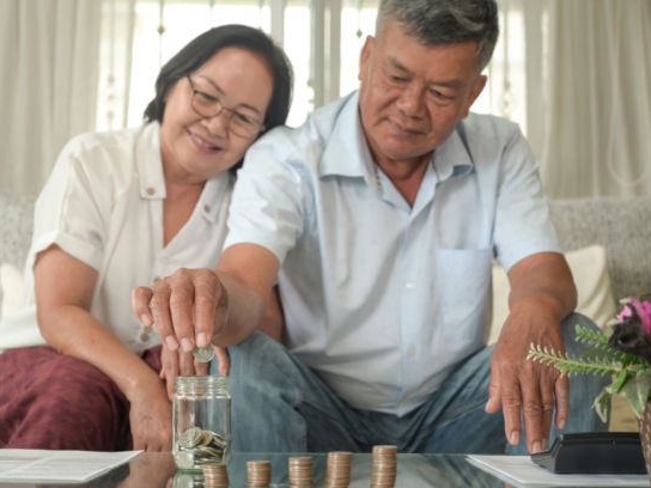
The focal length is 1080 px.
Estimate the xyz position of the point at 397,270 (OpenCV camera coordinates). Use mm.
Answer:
(124, 46, 1857)

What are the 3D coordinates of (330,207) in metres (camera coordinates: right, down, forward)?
(0.01, -0.06, 1.85)

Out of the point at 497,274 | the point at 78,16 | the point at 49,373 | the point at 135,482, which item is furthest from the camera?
the point at 78,16

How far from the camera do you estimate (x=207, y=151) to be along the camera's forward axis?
1.95 metres

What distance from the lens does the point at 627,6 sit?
3.30 m

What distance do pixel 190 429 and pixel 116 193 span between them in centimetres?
84

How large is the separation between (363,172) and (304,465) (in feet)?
2.77

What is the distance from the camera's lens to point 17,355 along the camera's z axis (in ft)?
6.26

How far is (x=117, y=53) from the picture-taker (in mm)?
3162

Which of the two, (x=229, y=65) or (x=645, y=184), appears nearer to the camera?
(x=229, y=65)

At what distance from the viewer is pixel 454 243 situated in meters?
1.88

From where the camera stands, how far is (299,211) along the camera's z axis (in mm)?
1827

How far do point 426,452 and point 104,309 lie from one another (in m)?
0.62

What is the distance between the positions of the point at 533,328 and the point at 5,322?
38.8 inches

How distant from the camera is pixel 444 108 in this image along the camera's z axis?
1.78 m

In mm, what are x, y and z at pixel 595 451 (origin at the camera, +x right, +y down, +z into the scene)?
(289, 222, 1161)

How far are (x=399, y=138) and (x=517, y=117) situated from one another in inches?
61.0

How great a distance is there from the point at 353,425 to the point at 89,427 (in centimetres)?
43

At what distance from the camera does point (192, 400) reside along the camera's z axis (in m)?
1.19

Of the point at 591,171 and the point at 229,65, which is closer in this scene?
the point at 229,65

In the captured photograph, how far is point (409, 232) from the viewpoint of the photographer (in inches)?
73.4

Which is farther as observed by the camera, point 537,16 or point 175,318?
point 537,16

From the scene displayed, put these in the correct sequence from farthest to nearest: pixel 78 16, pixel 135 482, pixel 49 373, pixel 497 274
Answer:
pixel 78 16
pixel 497 274
pixel 49 373
pixel 135 482
